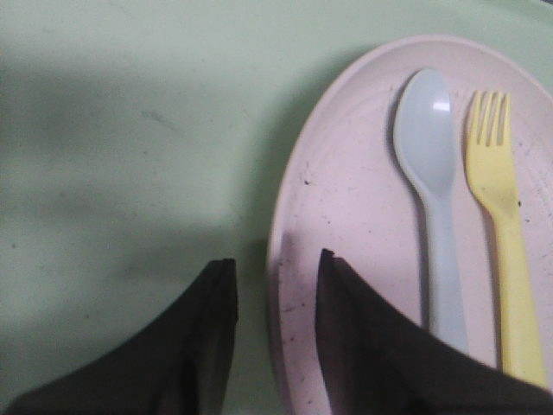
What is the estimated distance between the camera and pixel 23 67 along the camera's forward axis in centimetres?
12.1

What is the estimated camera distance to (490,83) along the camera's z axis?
197mm

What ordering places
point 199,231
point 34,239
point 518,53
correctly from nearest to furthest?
point 34,239 < point 199,231 < point 518,53

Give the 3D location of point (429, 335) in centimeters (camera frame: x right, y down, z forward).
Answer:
(2.8, 2.7, 7.7)

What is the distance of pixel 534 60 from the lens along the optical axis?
25.3cm

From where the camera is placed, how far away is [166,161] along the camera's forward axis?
0.446 feet

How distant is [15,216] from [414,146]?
0.462ft

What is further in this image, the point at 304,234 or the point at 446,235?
the point at 446,235

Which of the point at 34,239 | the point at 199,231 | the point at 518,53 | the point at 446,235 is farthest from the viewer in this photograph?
the point at 518,53

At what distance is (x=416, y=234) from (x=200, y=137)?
95mm

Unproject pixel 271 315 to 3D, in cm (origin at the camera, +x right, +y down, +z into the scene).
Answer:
(-0.2, 3.6, 12.1)

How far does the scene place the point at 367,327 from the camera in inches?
3.18

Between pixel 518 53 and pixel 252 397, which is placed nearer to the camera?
pixel 252 397

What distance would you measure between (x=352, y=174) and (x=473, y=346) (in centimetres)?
9.1

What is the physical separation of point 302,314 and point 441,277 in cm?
6.3

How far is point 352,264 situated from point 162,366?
0.102m

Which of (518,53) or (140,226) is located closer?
(140,226)

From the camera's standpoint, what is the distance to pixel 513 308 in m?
0.186

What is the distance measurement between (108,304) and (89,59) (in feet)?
0.242

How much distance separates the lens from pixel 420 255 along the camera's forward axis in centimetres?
17.2

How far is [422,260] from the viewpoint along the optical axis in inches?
6.77

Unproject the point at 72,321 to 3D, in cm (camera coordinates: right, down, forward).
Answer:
(-5.6, 3.6, 11.6)

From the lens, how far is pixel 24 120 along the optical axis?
11.9 cm
